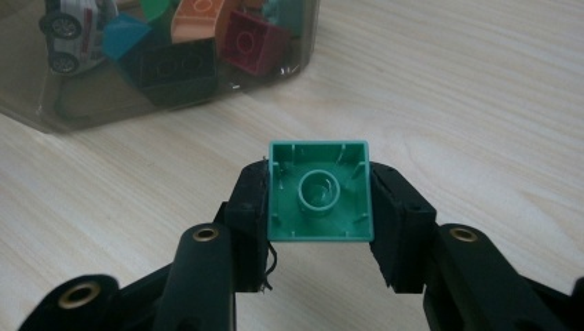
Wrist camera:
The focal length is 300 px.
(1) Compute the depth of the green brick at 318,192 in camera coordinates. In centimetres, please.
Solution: 10.1 centimetres.
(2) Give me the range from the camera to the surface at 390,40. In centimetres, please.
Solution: 21.9 centimetres.
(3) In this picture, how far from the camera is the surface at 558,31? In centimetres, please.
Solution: 21.3 centimetres.
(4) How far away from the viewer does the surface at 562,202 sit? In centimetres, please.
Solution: 16.3 centimetres.
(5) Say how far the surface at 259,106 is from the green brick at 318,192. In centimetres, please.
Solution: 11.6 centimetres.
